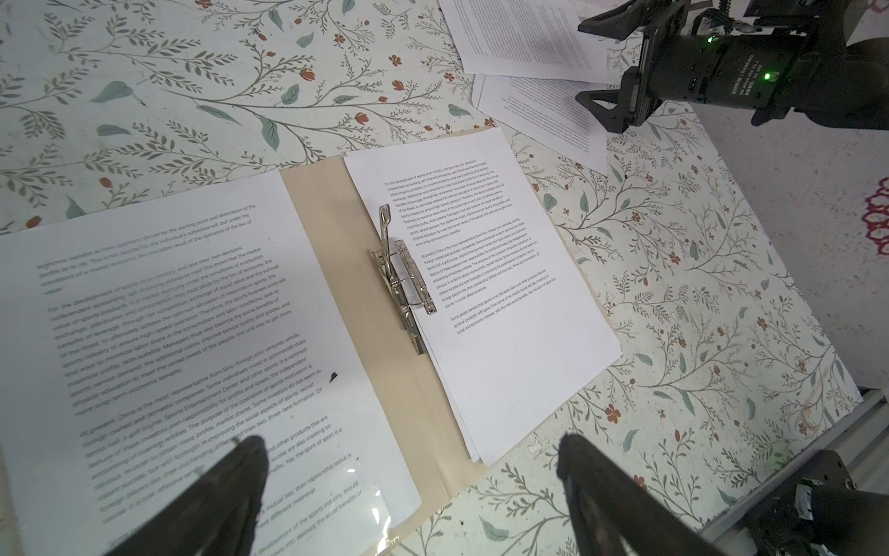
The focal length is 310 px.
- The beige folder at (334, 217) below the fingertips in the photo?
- No
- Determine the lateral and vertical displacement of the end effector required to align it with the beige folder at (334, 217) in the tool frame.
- Left 7.5 cm; up 0.2 cm
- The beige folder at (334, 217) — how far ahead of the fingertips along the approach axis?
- 22.8 cm
